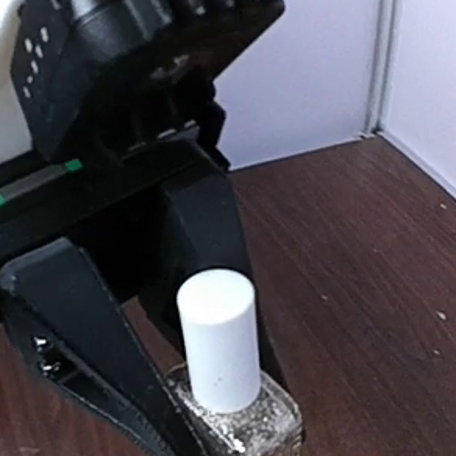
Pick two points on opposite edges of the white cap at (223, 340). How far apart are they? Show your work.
True size ≈ 1.5 cm
Opposite edges: (185, 344), (256, 338)
Size in pixels = √((256 − 185)² + (344 − 338)²) = 71 px
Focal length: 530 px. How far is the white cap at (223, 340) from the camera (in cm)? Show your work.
Depth = focal length × true size / size in pixels = 530 × 1.5 / 71 = 11.2 cm
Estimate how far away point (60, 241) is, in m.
0.12
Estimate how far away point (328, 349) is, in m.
0.54
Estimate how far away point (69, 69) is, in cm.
7.0
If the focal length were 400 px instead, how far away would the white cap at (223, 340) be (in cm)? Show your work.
Depth = focal length × true size / size in pixels = 400 × 1.5 / 71 = 8.5 cm
